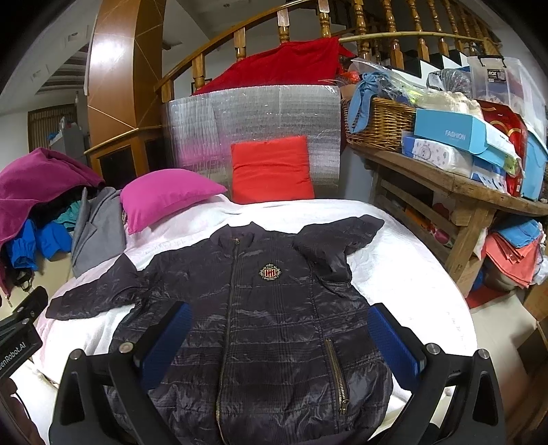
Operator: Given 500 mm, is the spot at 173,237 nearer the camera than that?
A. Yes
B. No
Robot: B.
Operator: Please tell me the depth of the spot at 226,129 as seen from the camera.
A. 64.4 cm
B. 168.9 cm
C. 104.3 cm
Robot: C.
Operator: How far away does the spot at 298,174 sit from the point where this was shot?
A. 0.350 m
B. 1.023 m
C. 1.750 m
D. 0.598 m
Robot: B.
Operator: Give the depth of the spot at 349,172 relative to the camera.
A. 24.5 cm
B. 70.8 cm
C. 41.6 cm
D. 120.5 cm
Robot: D.
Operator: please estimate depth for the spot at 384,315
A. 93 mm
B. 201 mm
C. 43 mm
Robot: A.
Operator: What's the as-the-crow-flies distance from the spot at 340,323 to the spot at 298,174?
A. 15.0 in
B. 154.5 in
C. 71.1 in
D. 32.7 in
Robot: D.
